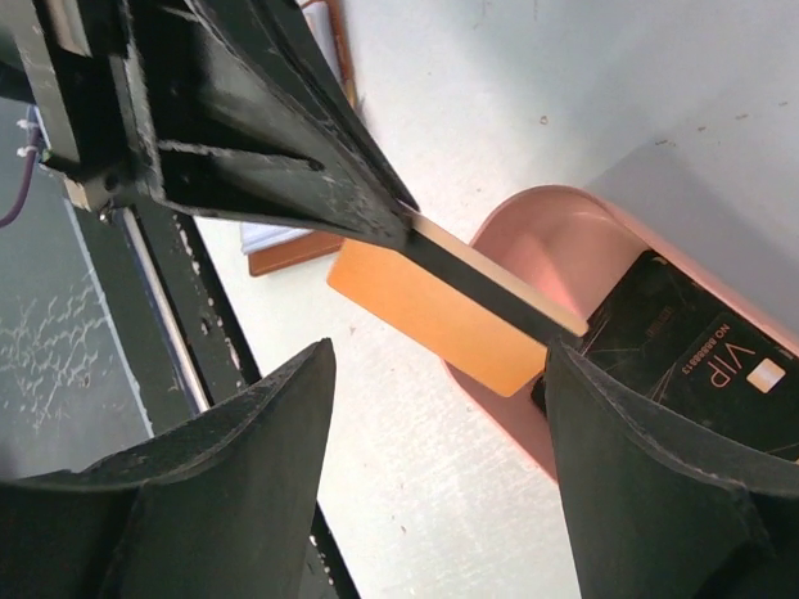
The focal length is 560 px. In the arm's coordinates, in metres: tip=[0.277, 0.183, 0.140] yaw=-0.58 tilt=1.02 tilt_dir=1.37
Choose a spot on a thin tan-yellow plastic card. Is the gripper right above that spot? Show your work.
Thin tan-yellow plastic card: pixel (446, 311)
Going straight down, the gripper lands at: (522, 340)
Offset right in the picture ~ -0.025 m
Offset up in the picture ~ 0.010 m
Picture right, in the arm's axes = (cos(yaw), sin(yaw)) = (cos(-0.58), sin(-0.58)) = (0.836, -0.548)
Picture up, in the arm's axes = (-sin(yaw), cos(yaw)) = (0.548, 0.836)
Move = offset right * picture right + offset up * picture up = -0.025 * (0.836, -0.548) + 0.010 * (0.548, 0.836) = (-0.015, 0.022) m
Target = tip + move = (0.277, 0.183) + (-0.015, 0.022) = (0.262, 0.205) m
Distance to move = sqrt((-0.015)**2 + 0.022**2) = 0.027 m
Lined up (within 0.02 m)? 0.027 >= 0.02, so no
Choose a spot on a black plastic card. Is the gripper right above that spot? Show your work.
Black plastic card: pixel (717, 366)
Going straight down, the gripper lands at: (522, 340)
Offset right in the picture ~ 0.060 m
Offset up in the picture ~ -0.012 m
Picture right, in the arm's axes = (cos(yaw), sin(yaw)) = (cos(-0.58), sin(-0.58)) = (0.836, -0.548)
Picture up, in the arm's axes = (-sin(yaw), cos(yaw)) = (0.548, 0.836)
Move = offset right * picture right + offset up * picture up = 0.060 * (0.836, -0.548) + (-0.012) * (0.548, 0.836) = (0.044, -0.043) m
Target = tip + move = (0.277, 0.183) + (0.044, -0.043) = (0.321, 0.140) m
Distance to move = sqrt(0.044**2 + (-0.043)**2) = 0.062 m
Lined up (within 0.02 m)? 0.062 >= 0.02, so no
